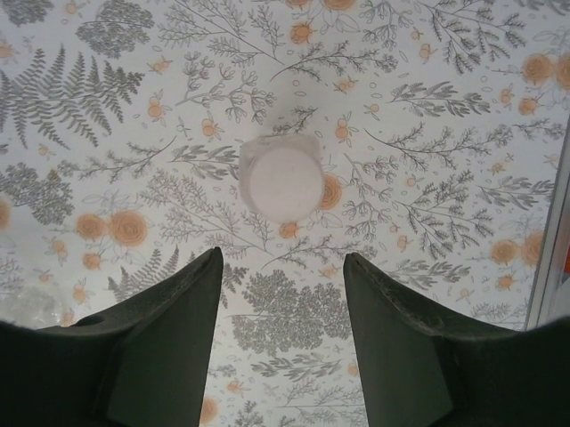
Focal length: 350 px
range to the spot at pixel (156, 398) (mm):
75
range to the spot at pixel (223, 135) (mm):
366
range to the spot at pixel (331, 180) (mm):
379
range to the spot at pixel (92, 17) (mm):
341
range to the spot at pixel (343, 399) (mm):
430
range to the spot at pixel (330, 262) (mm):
396
